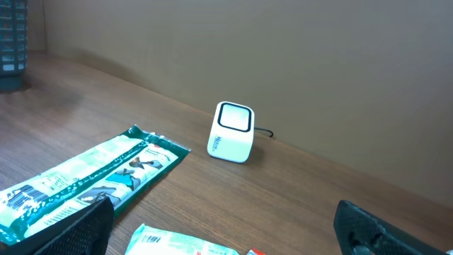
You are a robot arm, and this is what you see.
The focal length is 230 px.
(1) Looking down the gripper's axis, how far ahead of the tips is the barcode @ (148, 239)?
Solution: approximately 0.108 m
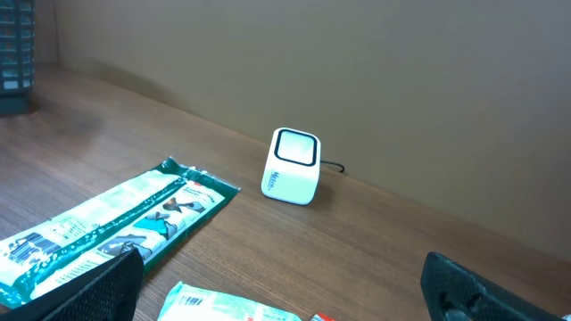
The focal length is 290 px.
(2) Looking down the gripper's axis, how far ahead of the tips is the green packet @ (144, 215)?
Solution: approximately 0.218 m
